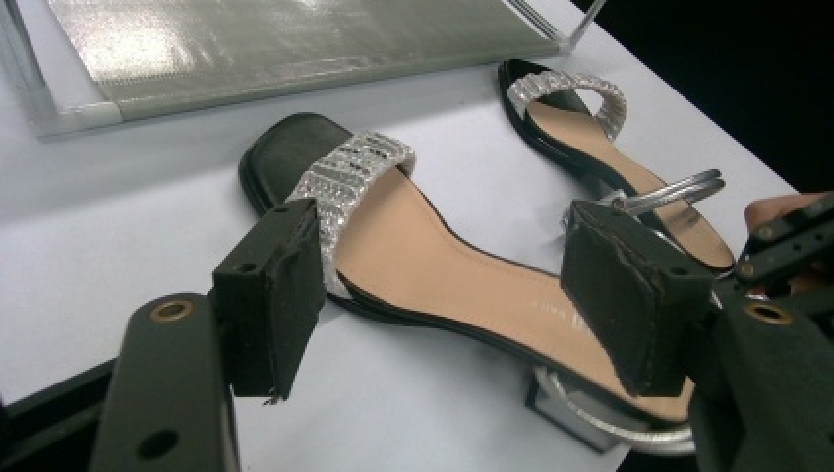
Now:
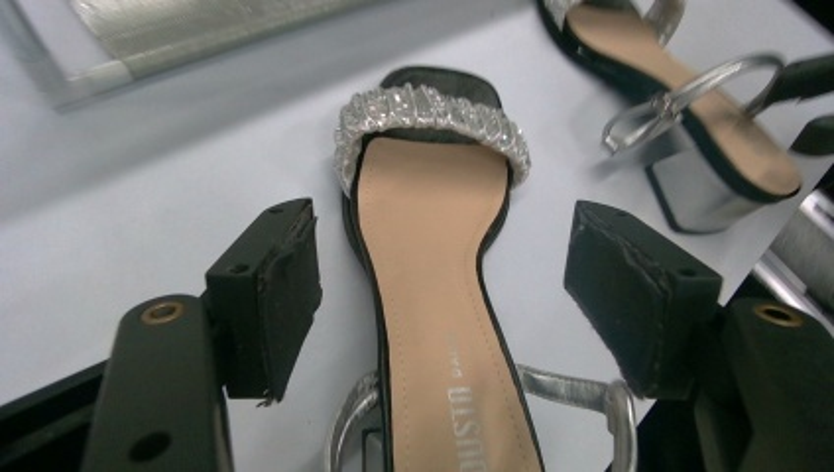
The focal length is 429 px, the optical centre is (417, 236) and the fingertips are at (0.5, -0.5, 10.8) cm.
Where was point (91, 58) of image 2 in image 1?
[86, 97]
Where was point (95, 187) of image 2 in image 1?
[63, 211]
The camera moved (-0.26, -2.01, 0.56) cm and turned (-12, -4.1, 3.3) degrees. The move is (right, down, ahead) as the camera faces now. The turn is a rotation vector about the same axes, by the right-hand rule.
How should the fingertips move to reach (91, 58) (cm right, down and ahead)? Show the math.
Match in image 1: (86, 97)
Lens distortion: small
Without the rotation = (86, 97) rotated by (12, 4.1, -3.3) degrees = (96, 20)
Parallax in y = 20 - 58 = -38 px
Pixels from centre = 20 - 236 = -216 px
Depth = (focal length * move down - pixels from centre * move ahead) / parallax = (429 * (-2.01) - (-216) * 0.56) / (-38) = (-862.29 - (-120.96)) / (-38) = -741.33 / (-38) = 19.5 cm
Right of the camera ≈ -15.0 cm
Down from the camera ≈ -8.2 cm
Offset = (right, down, depth) - fingertips = (-15.0, -8.2, 19.5) - (0.5, -0.5, 10.8) = (-15.5, -7.7, 8.7) cm
Would the fingertips close on that exact spot? no
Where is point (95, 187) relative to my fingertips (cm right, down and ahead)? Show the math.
Match in image 1: (63, 211)
Lens distortion: small
Without the rotation = (63, 211) rotated by (12, 4.1, -3.3) degrees = (99, 142)
Parallax in y = 142 - 187 = -45 px
Pixels from centre = 142 - 236 = -94 px
Depth = (focal length * move down - pixels from centre * move ahead) / parallax = (429 * (-2.01) - (-94) * 0.56) / (-45) = (-862.29 - (-52.64)) / (-45) = -809.65 / (-45) = 18.0 cm
Right of the camera ≈ -13.7 cm
Down from the camera ≈ -2.1 cm
Offset = (right, down, depth) - fingertips = (-13.7, -2.1, 18.0) - (0.5, -0.5, 10.8) = (-14.2, -1.6, 7.2) cm
Would the fingertips close on that exact spot? no
